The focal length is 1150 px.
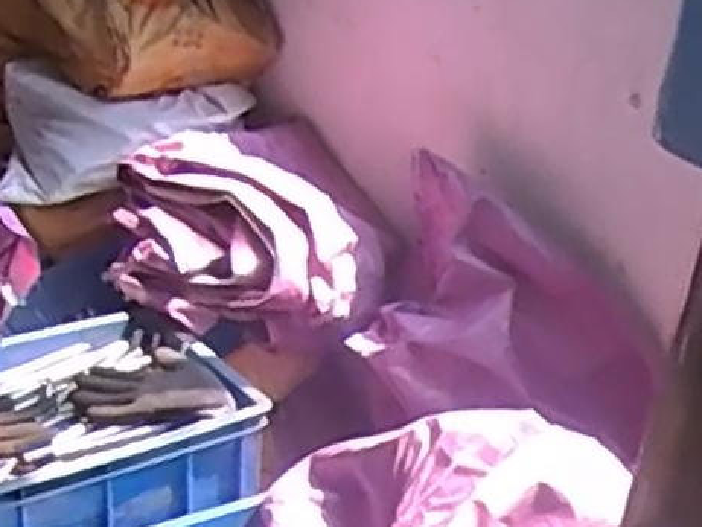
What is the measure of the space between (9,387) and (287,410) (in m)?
0.332

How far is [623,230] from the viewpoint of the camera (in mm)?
1380

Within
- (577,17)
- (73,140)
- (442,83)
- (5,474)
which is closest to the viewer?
(5,474)

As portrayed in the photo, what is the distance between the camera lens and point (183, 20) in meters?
1.554

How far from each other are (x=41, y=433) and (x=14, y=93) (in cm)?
62.5

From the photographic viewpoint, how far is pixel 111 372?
132.0 centimetres

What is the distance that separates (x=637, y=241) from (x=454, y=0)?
35.4 centimetres

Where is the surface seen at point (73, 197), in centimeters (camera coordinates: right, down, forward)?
(-37.2, -8.9, 153.7)

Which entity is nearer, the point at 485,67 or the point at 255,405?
the point at 255,405

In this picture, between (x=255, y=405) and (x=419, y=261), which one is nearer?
(x=255, y=405)

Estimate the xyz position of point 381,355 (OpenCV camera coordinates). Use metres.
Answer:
(0.035, 0.106, 1.322)

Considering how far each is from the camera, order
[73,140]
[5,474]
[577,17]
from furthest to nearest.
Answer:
[73,140] > [577,17] > [5,474]

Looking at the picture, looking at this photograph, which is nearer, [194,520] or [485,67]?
[194,520]

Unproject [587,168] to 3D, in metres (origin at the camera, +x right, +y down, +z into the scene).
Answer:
(0.282, -0.112, 1.424)

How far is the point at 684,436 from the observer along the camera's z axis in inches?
22.50

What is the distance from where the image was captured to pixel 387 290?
4.492 ft

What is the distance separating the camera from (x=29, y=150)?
1.678m

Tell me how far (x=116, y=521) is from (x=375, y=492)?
0.908 ft

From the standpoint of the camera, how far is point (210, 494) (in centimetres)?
121.4

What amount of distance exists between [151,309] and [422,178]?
1.161 ft

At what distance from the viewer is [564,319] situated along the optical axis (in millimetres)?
1276

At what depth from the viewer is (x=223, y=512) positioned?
1.206 m

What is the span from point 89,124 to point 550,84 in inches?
25.01
